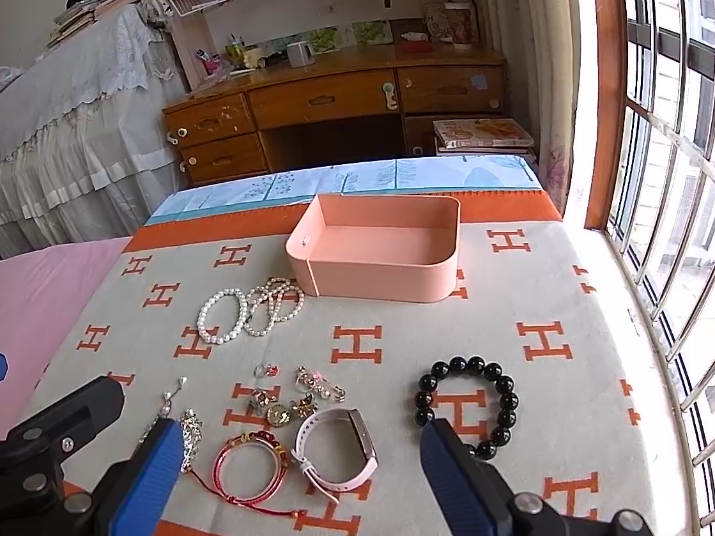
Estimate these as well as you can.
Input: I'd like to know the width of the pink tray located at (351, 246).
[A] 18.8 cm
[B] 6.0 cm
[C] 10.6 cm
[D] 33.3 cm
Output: [A] 18.8 cm
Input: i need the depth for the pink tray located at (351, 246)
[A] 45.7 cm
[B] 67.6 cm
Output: [A] 45.7 cm
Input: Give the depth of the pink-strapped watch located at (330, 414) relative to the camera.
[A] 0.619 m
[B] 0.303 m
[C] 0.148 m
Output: [B] 0.303 m
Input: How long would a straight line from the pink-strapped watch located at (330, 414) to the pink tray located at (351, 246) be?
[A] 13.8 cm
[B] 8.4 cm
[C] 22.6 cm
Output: [C] 22.6 cm
